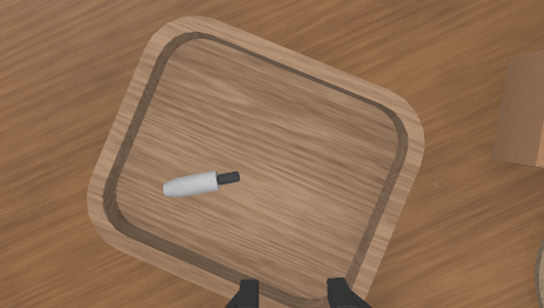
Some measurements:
**Question:** So how far away from us is the plug near (x=199, y=183) in this picture?
**Answer:** 0.232 meters

**Question:** Depth estimate for the tray near (x=285, y=157), please.
**Answer:** 0.240 meters

**Question:** Along the viewing direction, how far away is point (x=240, y=56)?
**Answer:** 0.237 meters

**Question:** distance camera point (x=535, y=281)
**Answer:** 0.245 meters

**Question:** How far is point (x=531, y=219) from me, looking through this camera?
**Answer:** 0.244 meters

**Question:** Tell me the distance between the camera and point (x=59, y=12).
**Answer:** 0.240 meters

**Question:** Can you estimate how far the tray near (x=285, y=157) is from the plug near (x=199, y=183)?
**Answer:** 0.045 meters

